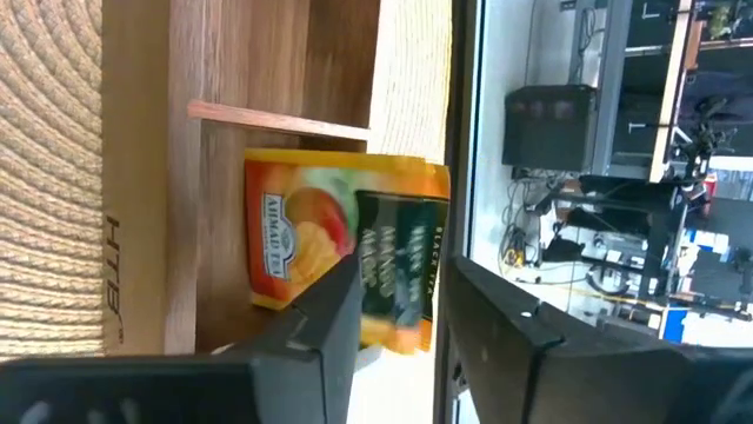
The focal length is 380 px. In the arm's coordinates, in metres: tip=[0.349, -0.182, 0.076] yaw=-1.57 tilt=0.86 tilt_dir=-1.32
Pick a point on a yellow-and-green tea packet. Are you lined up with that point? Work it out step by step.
Yellow-and-green tea packet: pixel (341, 242)
Where the gripper would land if lowered straight down: (372, 264)
Gap right in the image ~ 0.001 m
Gap up in the image ~ 0.005 m
Image right, in the arm's axes = (cos(yaw), sin(yaw)) = (cos(-1.57), sin(-1.57)) = (0.001, -1.000)
Image up, in the arm's axes = (-sin(yaw), cos(yaw)) = (1.000, 0.001)
Move = gap right * image right + gap up * image up = 0.001 * (0.001, -1.000) + 0.005 * (1.000, 0.001) = (0.005, -0.001) m
New position = tip + move = (0.349, -0.182) + (0.005, -0.001) = (0.354, -0.183) m
Distance to move = sqrt(0.005**2 + (-0.001)**2) = 0.005 m
Lined up (within 0.02 m)? 0.005 < 0.02, so yes
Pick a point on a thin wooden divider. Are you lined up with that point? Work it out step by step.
Thin wooden divider: pixel (278, 118)
Where the gripper would land if lowered straight down: (372, 264)
Gap right in the image ~ -0.019 m
Gap up in the image ~ 0.044 m
Image right, in the arm's axes = (cos(yaw), sin(yaw)) = (cos(-1.57), sin(-1.57)) = (0.001, -1.000)
Image up, in the arm's axes = (-sin(yaw), cos(yaw)) = (1.000, 0.001)
Move = gap right * image right + gap up * image up = -0.019 * (0.001, -1.000) + 0.044 * (1.000, 0.001) = (0.044, 0.019) m
New position = tip + move = (0.349, -0.182) + (0.044, 0.019) = (0.393, -0.163) m
Distance to move = sqrt(0.044**2 + 0.019**2) = 0.048 m
Lined up (within 0.02 m)? 0.048 >= 0.02, so no
